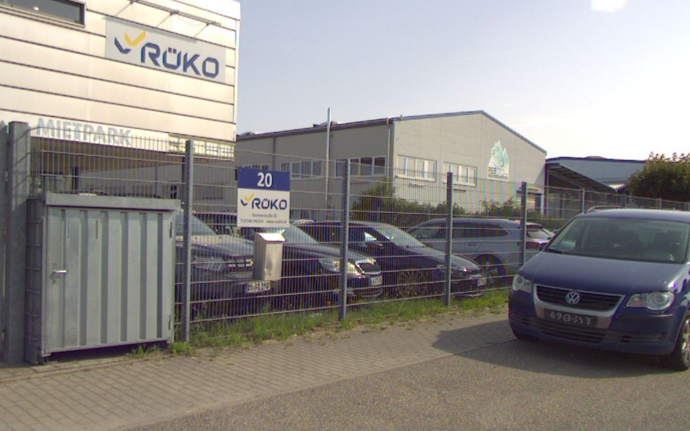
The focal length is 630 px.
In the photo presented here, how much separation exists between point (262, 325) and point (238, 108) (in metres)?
13.2

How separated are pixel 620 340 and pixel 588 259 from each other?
109cm

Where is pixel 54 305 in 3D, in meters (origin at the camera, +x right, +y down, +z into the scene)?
(-2.55, 0.76, 5.23)

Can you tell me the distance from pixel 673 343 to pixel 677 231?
233cm

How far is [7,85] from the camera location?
1395 centimetres

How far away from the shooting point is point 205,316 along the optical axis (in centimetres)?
697

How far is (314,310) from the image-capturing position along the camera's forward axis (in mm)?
8809

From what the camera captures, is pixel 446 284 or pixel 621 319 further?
pixel 446 284

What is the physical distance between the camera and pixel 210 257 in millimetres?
6977

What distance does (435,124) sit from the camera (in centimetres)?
4096

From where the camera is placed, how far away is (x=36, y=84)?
14.5m

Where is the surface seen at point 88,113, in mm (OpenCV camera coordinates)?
(-6597, -2550, 15558)

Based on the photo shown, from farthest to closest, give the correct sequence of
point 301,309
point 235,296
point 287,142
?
point 287,142, point 301,309, point 235,296

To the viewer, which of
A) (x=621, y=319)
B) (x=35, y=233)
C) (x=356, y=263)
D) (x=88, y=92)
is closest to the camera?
(x=35, y=233)

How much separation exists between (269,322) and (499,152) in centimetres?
4147

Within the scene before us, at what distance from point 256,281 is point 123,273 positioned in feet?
6.57

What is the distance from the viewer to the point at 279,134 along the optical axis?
43.8 meters

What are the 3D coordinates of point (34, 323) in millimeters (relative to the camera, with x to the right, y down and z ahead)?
(-2754, 927, 5272)

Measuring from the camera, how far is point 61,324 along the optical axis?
5.30 metres

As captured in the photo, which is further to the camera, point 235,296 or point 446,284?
point 446,284

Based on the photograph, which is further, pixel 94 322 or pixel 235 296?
pixel 235 296

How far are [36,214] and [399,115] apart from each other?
33.6 m

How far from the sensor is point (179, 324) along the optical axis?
6.64 m
